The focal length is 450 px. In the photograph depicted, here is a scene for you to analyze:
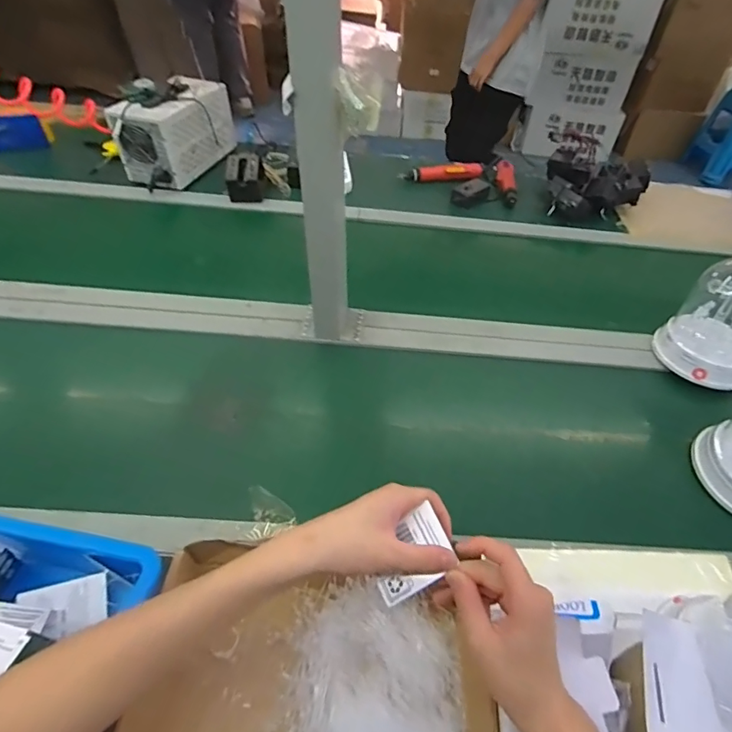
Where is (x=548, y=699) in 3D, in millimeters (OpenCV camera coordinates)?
(131, 236, 311)

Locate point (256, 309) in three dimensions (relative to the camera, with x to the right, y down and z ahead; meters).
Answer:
(-0.182, -0.098, 0.797)

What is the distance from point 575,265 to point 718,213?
37.9 centimetres

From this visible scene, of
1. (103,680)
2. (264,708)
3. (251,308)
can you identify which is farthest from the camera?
(251,308)

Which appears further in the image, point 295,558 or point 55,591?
point 55,591

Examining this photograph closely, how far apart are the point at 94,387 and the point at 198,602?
1270 millimetres

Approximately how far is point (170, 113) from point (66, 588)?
0.911 m

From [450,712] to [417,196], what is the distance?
1077mm

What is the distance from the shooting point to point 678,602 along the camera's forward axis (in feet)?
1.477

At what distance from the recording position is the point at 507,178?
1089mm

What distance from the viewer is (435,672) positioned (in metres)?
0.423

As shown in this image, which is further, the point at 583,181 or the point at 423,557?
the point at 583,181

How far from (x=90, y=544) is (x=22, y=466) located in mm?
1258

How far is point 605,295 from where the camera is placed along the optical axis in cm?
108.0

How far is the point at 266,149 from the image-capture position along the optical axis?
1173 millimetres

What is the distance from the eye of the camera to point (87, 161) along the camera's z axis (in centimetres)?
123.9

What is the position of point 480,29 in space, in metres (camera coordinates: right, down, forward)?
(0.436, -1.265, 1.617)

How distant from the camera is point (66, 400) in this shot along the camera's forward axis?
142.6 cm

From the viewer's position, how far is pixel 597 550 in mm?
507

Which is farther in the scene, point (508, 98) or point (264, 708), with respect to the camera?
point (508, 98)

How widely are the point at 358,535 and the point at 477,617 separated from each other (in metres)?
0.113

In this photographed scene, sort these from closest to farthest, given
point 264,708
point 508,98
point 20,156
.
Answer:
point 264,708, point 20,156, point 508,98

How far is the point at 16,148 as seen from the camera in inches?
46.99
